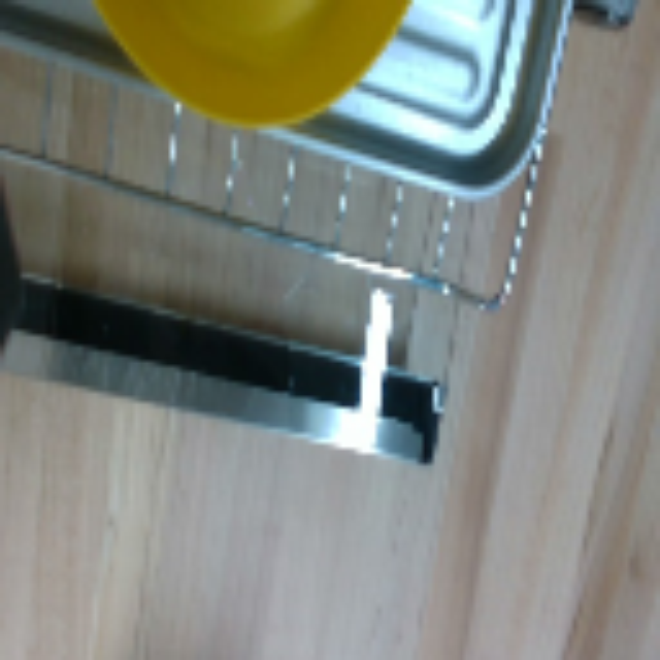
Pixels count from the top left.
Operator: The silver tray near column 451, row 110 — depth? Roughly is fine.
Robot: 265 millimeters
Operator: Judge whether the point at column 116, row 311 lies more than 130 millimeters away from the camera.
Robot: yes
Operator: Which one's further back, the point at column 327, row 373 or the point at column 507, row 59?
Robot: the point at column 327, row 373
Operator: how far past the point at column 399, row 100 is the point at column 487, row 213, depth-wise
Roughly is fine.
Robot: 43 millimeters
